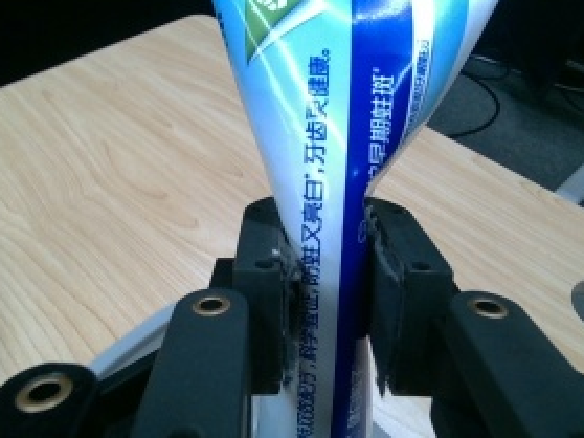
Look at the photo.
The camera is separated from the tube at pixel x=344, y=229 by 0.085 meters.
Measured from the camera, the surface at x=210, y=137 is 0.412 meters away.
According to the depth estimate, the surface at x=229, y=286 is 0.086 meters from the camera.
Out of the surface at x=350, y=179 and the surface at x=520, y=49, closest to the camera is the surface at x=350, y=179.
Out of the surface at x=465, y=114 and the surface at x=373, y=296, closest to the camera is the surface at x=373, y=296.
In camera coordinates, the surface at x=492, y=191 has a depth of 0.381 meters.
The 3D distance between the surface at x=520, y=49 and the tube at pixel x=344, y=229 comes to 1.711 meters.
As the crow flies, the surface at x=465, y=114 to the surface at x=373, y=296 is 1.623 meters.
